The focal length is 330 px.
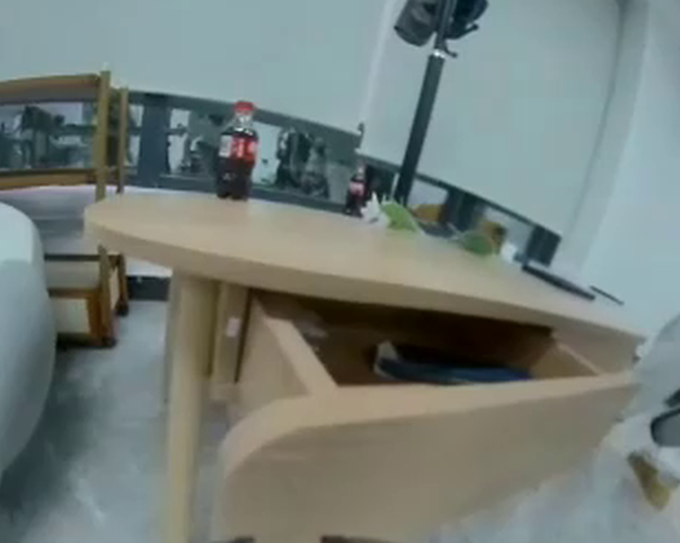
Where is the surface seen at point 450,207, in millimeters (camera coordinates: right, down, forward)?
(631, -379, 1984)

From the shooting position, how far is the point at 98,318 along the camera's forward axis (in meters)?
0.71

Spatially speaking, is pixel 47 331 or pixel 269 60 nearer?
pixel 47 331

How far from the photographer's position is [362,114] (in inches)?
56.90

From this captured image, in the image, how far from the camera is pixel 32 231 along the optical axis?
45.9 centimetres

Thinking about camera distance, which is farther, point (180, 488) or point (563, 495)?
point (563, 495)

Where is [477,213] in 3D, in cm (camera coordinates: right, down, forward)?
(76.8, -34.1, 192.7)

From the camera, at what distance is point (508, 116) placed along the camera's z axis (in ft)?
5.75

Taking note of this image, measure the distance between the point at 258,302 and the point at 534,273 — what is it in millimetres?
654

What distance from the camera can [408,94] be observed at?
1499 millimetres

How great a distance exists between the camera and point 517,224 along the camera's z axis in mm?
2120

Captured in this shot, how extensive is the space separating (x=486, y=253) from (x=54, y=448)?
927mm

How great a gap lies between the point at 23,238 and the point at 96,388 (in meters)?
0.36

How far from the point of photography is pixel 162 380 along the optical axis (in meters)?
0.67

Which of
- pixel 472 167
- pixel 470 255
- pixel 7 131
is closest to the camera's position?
pixel 470 255

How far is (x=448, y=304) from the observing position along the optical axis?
9.46 inches

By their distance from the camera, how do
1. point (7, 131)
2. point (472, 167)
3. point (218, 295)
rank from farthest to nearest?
1. point (472, 167)
2. point (7, 131)
3. point (218, 295)

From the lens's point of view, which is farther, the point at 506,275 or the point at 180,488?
the point at 506,275

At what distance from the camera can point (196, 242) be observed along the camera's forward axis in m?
0.20

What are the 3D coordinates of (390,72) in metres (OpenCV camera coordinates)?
(0.232, -0.857, 1.432)

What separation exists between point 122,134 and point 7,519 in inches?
36.79

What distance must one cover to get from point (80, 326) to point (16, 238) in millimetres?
345

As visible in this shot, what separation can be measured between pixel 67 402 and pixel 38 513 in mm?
283
